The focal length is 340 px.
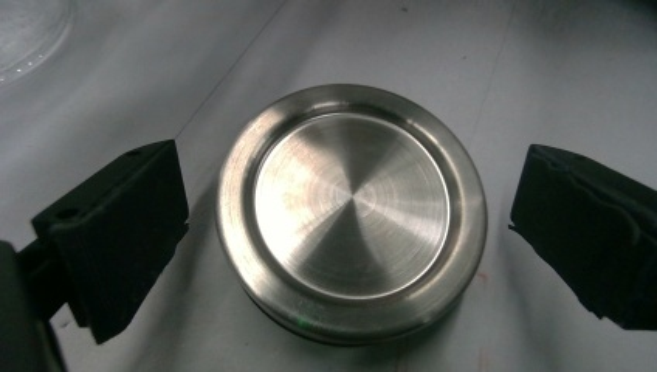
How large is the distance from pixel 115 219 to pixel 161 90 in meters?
0.074

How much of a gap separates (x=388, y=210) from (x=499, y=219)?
0.046 metres

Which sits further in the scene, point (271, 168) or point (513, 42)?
point (513, 42)

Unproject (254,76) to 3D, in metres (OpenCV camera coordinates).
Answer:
(-0.028, -0.041, 0.127)

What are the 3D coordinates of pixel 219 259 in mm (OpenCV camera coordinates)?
(-32, 21, 98)

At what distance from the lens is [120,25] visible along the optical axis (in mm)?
131

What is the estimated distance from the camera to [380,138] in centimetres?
9.8

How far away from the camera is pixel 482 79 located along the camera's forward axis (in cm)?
13.6

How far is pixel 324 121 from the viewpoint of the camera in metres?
0.098

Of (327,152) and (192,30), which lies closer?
(327,152)

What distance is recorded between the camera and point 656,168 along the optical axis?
12.6 cm

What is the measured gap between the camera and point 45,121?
112 millimetres

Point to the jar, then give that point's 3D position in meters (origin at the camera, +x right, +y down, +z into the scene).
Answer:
(27,36), at (-0.113, -0.056, 0.125)

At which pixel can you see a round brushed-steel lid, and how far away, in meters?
(352,213), 0.089 meters

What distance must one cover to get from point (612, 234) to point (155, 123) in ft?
0.420

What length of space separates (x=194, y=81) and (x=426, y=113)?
84 millimetres

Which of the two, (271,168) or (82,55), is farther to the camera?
(82,55)

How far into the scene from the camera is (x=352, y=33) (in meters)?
0.140

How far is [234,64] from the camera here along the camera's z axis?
0.128 m
